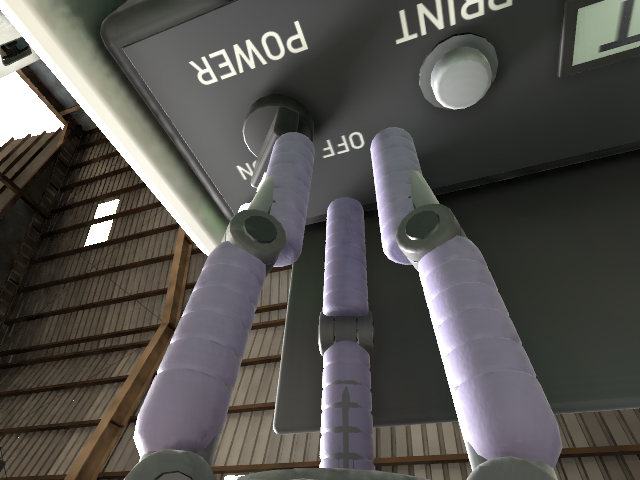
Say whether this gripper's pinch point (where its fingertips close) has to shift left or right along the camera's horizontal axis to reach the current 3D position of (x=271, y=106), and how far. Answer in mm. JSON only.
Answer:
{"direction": "left", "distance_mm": 27}

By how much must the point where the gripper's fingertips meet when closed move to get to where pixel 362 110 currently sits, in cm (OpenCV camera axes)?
(1.0, -3.8, 3.6)

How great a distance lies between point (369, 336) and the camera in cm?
11.4

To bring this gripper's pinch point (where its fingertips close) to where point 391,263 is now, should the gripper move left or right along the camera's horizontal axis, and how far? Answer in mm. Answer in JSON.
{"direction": "right", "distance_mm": 26}

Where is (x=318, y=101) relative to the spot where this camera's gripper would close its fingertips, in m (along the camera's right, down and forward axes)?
(-0.008, -0.041, 0.034)

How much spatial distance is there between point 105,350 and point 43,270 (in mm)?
4593

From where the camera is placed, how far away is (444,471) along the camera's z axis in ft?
15.824

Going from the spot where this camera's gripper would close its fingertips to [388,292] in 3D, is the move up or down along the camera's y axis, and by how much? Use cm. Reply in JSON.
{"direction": "down", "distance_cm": 3.9}

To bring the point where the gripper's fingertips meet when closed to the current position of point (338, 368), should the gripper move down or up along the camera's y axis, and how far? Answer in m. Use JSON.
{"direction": "down", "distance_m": 0.052}

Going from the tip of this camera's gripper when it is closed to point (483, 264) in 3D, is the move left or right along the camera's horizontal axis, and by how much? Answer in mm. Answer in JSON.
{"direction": "right", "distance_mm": 26}

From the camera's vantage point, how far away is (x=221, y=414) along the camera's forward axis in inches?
2.56

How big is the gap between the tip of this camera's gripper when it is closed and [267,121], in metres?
0.054

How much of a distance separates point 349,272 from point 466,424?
6.5 cm

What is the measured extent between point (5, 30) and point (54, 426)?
6.889 meters

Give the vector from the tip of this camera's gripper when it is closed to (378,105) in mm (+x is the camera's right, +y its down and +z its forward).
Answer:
(17, -40, 34)

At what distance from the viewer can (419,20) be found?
5.47 inches

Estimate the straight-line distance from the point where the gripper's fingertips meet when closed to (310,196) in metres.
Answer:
0.072

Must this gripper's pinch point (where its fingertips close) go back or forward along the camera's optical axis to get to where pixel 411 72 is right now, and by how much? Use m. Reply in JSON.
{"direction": "forward", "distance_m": 0.023}

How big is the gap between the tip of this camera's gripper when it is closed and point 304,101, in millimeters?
55

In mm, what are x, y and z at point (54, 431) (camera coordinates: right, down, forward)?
(-5164, 3724, 7598)
